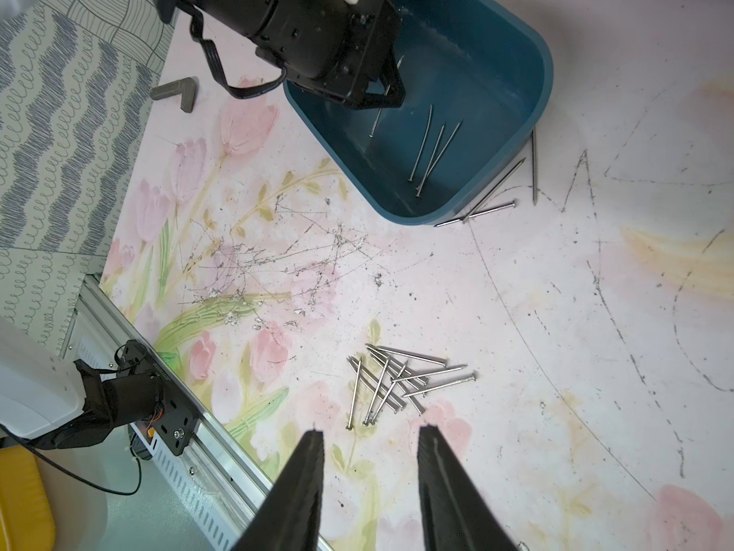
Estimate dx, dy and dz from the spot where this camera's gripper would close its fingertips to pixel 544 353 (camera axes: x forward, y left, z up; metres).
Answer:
(0.164, -0.148, -0.012)

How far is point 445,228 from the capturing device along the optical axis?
30.2 centimetres

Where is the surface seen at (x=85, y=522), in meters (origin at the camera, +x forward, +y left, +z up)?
(0.553, 0.498, -0.406)

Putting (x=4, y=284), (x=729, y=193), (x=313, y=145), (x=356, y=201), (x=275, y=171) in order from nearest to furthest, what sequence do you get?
(x=729, y=193) < (x=356, y=201) < (x=313, y=145) < (x=275, y=171) < (x=4, y=284)

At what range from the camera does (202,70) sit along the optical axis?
0.48m

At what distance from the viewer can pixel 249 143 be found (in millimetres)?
430

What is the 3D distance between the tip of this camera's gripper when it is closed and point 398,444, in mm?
245

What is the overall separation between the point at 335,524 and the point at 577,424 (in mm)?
264

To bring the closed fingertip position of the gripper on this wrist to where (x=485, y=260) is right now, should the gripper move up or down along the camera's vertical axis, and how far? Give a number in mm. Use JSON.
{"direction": "up", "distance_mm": 62}

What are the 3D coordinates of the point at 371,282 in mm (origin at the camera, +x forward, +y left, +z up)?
(335, -5, -7)

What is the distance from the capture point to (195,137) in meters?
0.49

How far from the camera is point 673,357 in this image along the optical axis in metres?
0.22

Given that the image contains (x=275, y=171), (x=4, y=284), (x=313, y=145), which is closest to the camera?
(x=313, y=145)

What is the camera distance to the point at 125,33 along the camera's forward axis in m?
0.52

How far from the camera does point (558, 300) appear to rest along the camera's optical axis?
0.845 ft

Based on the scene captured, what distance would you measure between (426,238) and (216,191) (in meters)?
0.33

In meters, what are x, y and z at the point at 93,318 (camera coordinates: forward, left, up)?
(0.592, 0.523, -0.076)

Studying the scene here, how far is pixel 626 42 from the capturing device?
244 millimetres

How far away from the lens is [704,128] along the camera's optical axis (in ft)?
0.73

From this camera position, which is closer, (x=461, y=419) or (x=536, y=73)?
(x=536, y=73)

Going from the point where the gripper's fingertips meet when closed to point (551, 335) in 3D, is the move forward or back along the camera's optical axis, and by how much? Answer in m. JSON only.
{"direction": "forward", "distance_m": 0.162}

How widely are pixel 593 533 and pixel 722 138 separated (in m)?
0.29

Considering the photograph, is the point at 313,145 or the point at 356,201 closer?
the point at 356,201

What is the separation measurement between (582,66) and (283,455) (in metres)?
0.48

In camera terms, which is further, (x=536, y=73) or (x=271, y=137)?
(x=271, y=137)

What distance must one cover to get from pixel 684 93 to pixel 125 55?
2.486 feet

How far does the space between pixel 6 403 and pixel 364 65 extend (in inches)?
16.17
